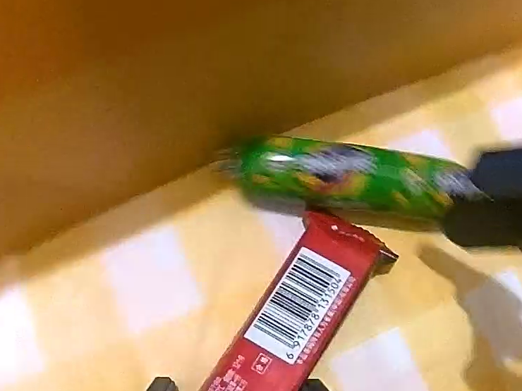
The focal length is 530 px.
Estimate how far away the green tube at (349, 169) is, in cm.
17.1
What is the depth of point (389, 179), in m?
0.16
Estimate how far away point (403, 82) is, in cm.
18.7
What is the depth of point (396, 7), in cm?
13.2
